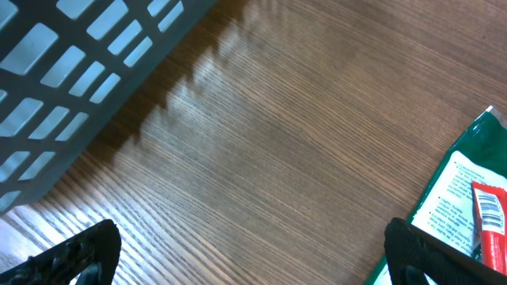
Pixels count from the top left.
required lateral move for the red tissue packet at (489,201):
right
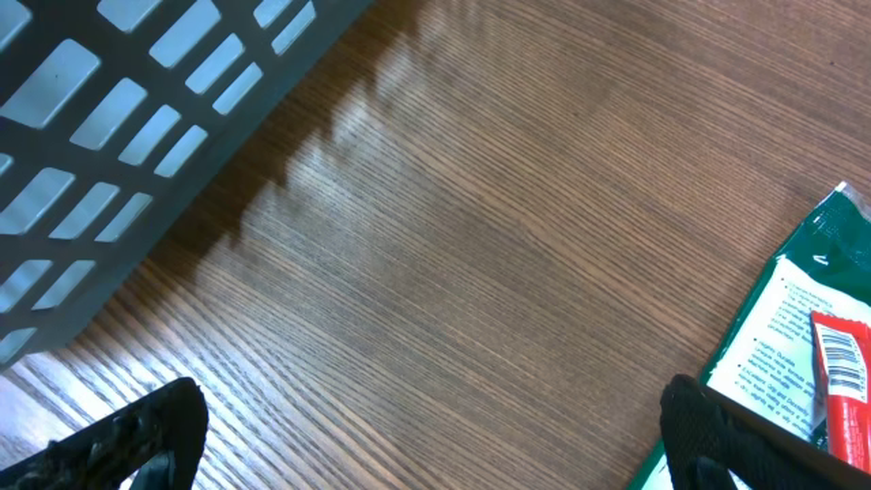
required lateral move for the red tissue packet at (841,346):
right
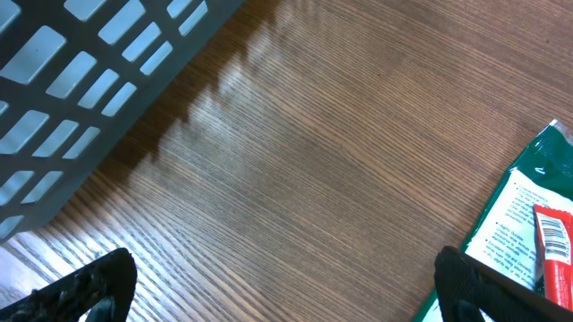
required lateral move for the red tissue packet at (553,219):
right
